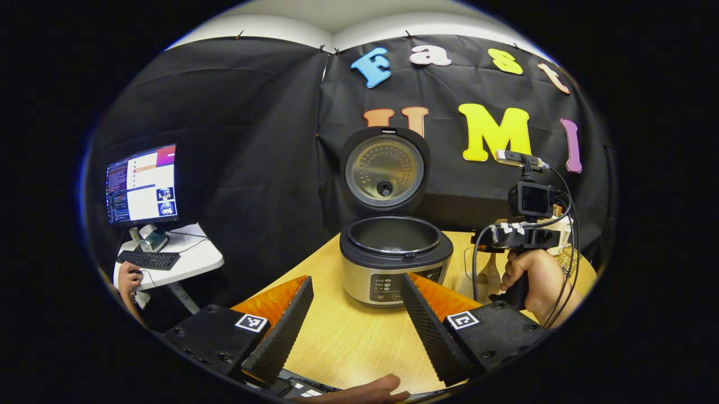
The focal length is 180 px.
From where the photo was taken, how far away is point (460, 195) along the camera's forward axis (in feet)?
2.111

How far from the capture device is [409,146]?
0.386m

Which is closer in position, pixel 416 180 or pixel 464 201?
pixel 416 180

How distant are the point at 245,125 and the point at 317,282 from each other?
0.827m

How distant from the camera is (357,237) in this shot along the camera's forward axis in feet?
1.211

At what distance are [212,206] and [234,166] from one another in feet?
0.773

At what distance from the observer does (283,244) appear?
34.48 inches

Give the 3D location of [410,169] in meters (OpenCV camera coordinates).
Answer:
(0.131, -0.101, 0.427)

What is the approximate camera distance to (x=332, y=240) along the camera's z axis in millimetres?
678

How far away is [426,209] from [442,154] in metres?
0.277

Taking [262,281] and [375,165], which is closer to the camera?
[375,165]

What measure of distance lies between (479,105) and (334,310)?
924 millimetres

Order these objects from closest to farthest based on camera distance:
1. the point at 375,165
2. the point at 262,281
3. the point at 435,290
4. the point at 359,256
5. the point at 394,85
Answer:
the point at 435,290 → the point at 359,256 → the point at 375,165 → the point at 394,85 → the point at 262,281

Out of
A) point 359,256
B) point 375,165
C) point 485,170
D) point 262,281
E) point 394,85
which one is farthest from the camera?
point 262,281

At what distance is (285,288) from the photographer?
0.113 metres

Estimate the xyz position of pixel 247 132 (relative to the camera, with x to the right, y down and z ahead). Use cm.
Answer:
(-52.9, -39.1, 66.9)

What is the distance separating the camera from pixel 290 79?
723 millimetres

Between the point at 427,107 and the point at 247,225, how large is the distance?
1.058 m

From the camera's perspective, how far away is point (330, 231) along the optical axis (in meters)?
1.001

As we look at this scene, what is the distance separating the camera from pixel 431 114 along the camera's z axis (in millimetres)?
652

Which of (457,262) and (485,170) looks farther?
(485,170)

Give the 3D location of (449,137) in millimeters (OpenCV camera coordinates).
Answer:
(381, -321, 629)

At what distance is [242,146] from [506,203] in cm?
119.9
